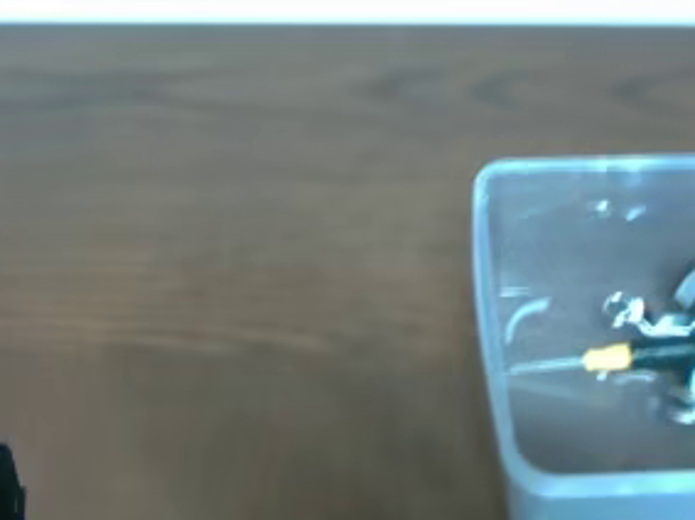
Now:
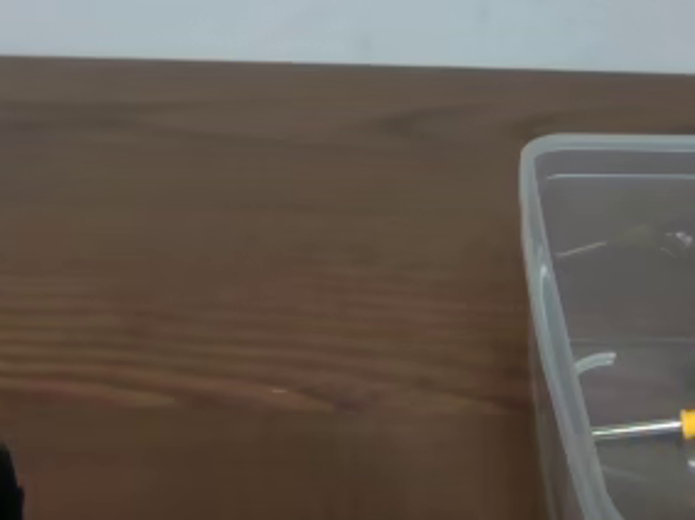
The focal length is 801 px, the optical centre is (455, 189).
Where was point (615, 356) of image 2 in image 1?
[547, 303]
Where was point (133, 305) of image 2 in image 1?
[191, 270]
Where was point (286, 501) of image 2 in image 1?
[320, 418]
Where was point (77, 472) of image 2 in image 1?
[176, 403]
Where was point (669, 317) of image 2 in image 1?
[586, 276]
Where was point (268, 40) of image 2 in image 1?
[265, 3]
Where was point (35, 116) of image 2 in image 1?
[75, 89]
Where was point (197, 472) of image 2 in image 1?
[258, 400]
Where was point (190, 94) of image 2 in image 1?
[202, 60]
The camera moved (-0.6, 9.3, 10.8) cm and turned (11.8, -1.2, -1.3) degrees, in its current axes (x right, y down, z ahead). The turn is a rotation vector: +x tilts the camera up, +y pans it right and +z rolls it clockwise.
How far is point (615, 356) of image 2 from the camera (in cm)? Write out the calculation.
Same point in image 1: (547, 303)
Lens distortion: small
Without the rotation = (547, 303) rotated by (-11.8, 1.2, 1.3) degrees = (565, 482)
Disparity in y = 482 - 356 = 126 px
Pixels from centre = 482 - 189 = 293 px
Depth = (focal length * move down - pixels from centre * move ahead) / disparity = (801 * 9.3 - 293 * 10.8) / 126 = (7449.3 - 3164.4) / 126 = 4284.9 / 126 = 34.0 cm
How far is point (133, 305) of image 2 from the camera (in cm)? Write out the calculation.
Same point in image 1: (191, 270)
Lens distortion: small
Without the rotation = (191, 270) rotated by (-11.8, 1.2, 1.3) degrees = (195, 435)
Disparity in y = 435 - 305 = 130 px
Pixels from centre = 435 - 189 = 246 px
Depth = (focal length * move down - pixels from centre * move ahead) / disparity = (801 * 9.3 - 246 * 10.8) / 130 = (7449.3 - 2656.8) / 130 = 4792.5 / 130 = 36.9 cm
